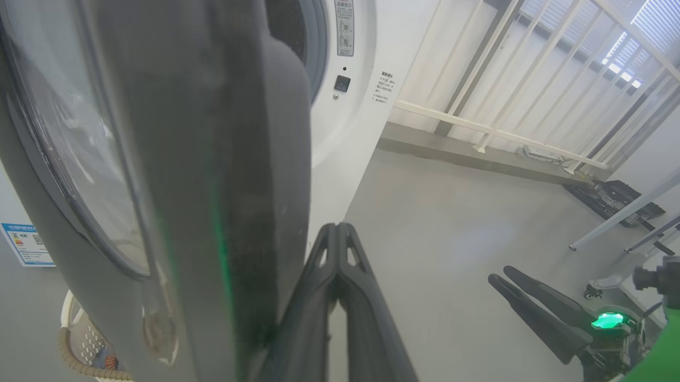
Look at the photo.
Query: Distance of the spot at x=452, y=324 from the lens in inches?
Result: 28.2 inches
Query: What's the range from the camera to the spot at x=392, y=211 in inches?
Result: 41.7 inches
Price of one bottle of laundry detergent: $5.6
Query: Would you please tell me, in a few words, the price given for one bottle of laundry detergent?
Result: $5.6 per bottle
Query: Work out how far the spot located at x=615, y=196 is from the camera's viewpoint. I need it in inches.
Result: 69.8 inches
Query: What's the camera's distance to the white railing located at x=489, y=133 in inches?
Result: 63.4 inches
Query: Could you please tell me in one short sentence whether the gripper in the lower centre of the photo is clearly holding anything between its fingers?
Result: No, nothing can be seen held between the gripper's fingers.
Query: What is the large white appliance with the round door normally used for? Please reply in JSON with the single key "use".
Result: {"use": "washing or drying laundry"}
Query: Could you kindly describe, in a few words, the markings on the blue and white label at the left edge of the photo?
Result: A blue header with small printed text
